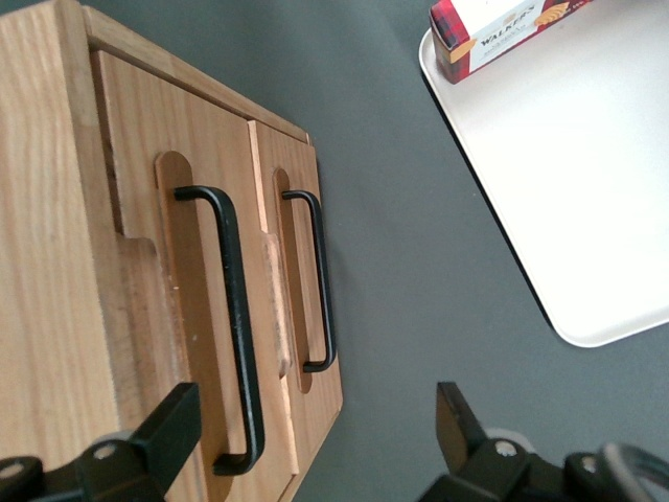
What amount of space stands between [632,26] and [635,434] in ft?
1.371

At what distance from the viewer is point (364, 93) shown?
46.7cm

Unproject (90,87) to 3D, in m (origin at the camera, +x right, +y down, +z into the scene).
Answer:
(-0.113, -0.075, 0.182)

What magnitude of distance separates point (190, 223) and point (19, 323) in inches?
3.75

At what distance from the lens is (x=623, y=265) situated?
41.3 centimetres

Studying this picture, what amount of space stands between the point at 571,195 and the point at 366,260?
23.3cm

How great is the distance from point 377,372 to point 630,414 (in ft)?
0.904

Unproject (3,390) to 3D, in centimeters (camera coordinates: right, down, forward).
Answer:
(-16.9, 7.0, 20.1)

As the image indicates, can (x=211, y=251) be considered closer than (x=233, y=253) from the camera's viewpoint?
No

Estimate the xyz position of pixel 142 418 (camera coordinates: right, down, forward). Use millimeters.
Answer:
(-95, 81, 193)

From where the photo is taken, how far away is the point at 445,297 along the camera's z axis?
46.8 centimetres

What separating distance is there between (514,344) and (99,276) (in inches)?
16.54

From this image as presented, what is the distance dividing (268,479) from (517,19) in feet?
1.441

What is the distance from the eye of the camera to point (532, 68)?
0.414m

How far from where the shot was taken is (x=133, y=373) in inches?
7.49

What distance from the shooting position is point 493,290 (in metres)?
0.452

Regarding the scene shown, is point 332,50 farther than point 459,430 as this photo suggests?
Yes

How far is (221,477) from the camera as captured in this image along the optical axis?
242 mm

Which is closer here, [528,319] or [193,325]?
[193,325]

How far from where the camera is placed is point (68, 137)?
172 millimetres

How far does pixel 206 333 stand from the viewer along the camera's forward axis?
0.242 meters

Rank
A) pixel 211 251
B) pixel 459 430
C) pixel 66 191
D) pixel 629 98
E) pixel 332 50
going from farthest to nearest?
pixel 332 50 > pixel 629 98 > pixel 211 251 > pixel 66 191 > pixel 459 430

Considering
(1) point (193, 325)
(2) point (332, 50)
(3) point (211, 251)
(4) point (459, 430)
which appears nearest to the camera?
(4) point (459, 430)
